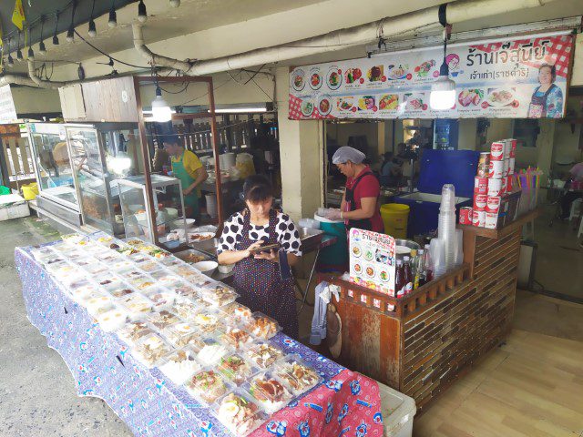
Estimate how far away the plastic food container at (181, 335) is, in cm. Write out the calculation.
Edges: (167, 341), (196, 326)
Real span ~ 21.3 cm
Span in the image = sqrt((196 - 167)**2 + (341 - 326)**2) = 33 px
Focal length ~ 410 px
Distance from the camera = focal length * real span / span in the image = 410 * 21.3 / 33 = 264.6 cm
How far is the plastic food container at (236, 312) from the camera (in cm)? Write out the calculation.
Edges: (220, 307), (252, 315)
Real span ~ 23.4 cm
Span in the image = sqrt((252 - 220)**2 + (315 - 307)**2) = 33 px
Distance from the camera = focal length * real span / span in the image = 410 * 23.4 / 33 = 290.7 cm
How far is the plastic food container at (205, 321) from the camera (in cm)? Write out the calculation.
Edges: (192, 323), (222, 323)
Real span ~ 20.7 cm
Span in the image = 222 - 192 = 30 px
Distance from the camera = focal length * real span / span in the image = 410 * 20.7 / 30 = 282.9 cm
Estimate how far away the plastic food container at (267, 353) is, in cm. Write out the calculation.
Edges: (244, 353), (284, 355)
Real span ~ 24.6 cm
Span in the image = sqrt((284 - 244)**2 + (355 - 353)**2) = 40 px
Distance from the camera = focal length * real span / span in the image = 410 * 24.6 / 40 = 252.2 cm
